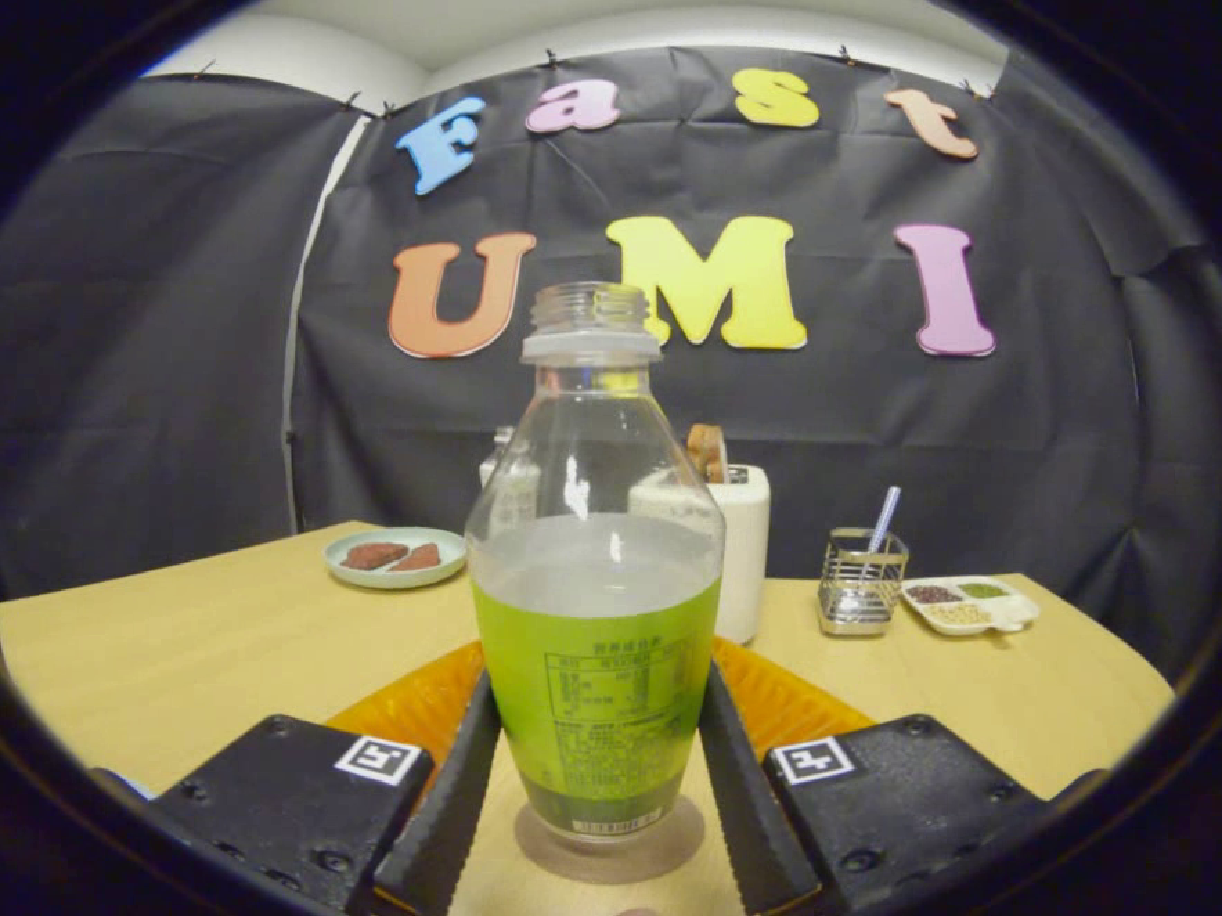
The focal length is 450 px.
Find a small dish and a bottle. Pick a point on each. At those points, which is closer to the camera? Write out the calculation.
Small dish: pixel (404, 536), depth ~ 61.3 cm
Bottle: pixel (595, 573), depth ~ 9.0 cm
Compare the depths: 9.0 < 61.3
Closer: bottle
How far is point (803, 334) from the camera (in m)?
0.621
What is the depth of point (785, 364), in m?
0.628
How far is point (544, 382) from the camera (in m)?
0.107
